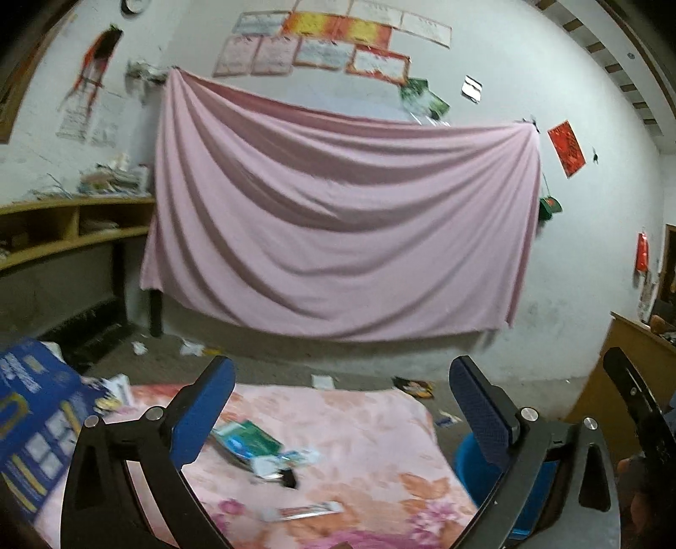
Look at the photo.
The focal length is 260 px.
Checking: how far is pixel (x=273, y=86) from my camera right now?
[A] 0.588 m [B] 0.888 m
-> [B] 0.888 m
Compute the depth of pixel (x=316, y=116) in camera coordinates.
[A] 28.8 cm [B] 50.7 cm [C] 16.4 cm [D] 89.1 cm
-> [D] 89.1 cm
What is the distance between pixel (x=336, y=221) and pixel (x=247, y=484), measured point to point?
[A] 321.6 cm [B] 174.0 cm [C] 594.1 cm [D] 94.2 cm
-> [D] 94.2 cm
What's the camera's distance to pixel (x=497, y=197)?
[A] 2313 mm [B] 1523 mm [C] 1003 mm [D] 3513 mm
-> [C] 1003 mm
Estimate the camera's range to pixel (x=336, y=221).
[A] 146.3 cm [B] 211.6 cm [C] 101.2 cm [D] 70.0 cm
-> [C] 101.2 cm
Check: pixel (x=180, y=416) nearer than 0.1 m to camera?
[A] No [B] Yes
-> [B] Yes
